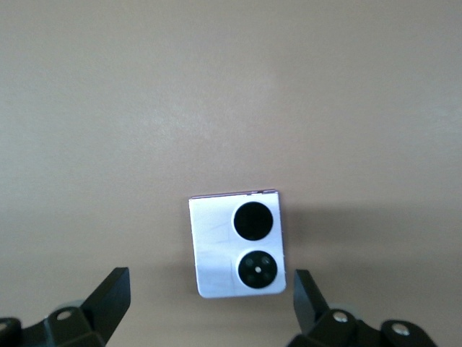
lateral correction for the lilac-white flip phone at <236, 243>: right
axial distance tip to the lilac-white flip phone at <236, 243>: 6 cm
